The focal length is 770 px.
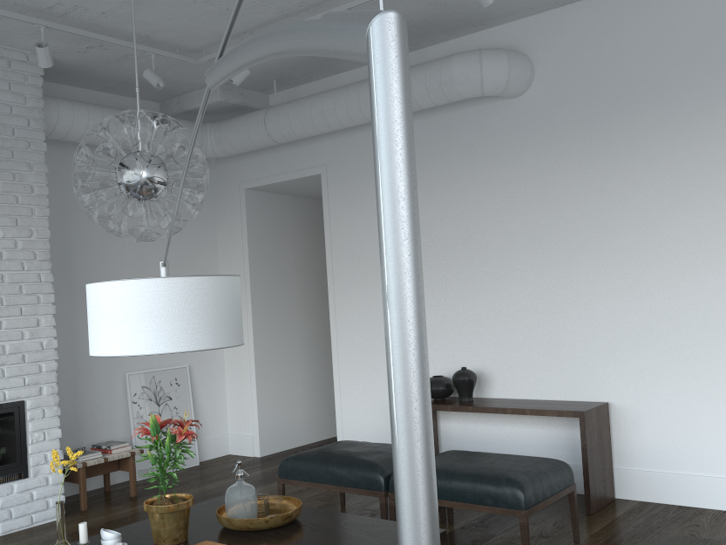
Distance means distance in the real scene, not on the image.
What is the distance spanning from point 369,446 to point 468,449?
1190 mm

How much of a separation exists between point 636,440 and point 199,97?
14.4ft

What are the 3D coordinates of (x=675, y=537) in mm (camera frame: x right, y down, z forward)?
(1665, 1413, 4086)

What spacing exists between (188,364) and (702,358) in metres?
4.32

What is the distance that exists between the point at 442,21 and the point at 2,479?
4.23 m

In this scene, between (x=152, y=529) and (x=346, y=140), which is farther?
(x=346, y=140)

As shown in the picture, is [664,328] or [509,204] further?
[509,204]

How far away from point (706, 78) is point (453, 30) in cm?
175

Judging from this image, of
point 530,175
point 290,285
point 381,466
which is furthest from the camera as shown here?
point 290,285

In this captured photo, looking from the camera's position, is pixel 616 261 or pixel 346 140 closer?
pixel 616 261

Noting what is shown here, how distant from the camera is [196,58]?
5.61m

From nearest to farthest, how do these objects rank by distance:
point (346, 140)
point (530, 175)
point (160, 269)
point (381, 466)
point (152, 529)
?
point (160, 269) < point (152, 529) < point (381, 466) < point (530, 175) < point (346, 140)

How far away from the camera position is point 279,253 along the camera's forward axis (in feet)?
24.2

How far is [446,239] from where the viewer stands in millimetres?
5707

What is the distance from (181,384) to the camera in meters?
6.84

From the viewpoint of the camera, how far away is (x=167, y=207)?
3.51m

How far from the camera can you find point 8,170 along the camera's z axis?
521 cm

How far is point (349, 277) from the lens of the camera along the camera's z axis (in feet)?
20.7

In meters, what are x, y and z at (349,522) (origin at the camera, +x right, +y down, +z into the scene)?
(-0.06, 1.09, 3.37)

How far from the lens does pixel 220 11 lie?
4867 mm

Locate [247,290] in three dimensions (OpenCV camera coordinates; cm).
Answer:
(-105, 17, 707)

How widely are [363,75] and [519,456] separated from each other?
338 centimetres

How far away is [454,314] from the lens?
567 centimetres
